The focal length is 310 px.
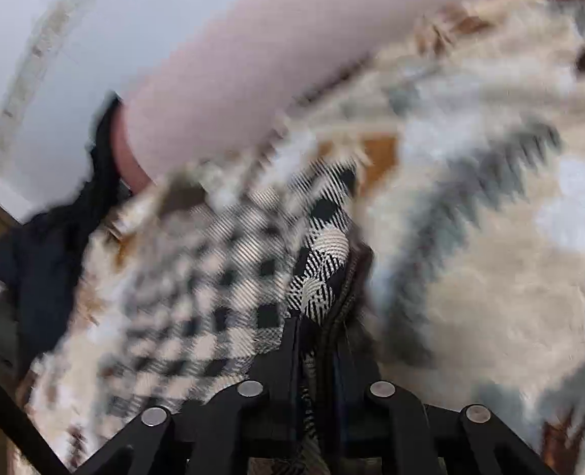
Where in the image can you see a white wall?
[35, 23]

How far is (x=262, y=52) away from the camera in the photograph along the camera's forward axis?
398 millimetres

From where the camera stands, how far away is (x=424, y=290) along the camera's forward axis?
17.2cm

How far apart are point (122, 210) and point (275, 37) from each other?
1.322 ft

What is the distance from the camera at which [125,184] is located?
1.982ft

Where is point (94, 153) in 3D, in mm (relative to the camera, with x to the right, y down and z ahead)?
(-441, -186, 576)

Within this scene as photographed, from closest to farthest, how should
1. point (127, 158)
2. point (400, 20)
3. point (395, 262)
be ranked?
1. point (395, 262)
2. point (400, 20)
3. point (127, 158)

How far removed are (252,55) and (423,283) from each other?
0.399m

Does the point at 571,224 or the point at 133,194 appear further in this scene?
the point at 133,194

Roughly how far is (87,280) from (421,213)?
0.594 meters

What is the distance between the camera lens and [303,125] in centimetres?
38.1

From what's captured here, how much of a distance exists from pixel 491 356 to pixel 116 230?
0.588m

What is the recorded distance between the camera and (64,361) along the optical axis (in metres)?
0.406

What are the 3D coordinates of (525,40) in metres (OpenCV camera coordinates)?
(0.247, -0.218, 0.217)

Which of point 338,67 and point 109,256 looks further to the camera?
point 109,256

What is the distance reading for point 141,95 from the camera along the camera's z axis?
49.4 centimetres

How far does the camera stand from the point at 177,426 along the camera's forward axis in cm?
6.6

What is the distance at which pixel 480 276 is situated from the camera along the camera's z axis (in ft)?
0.497
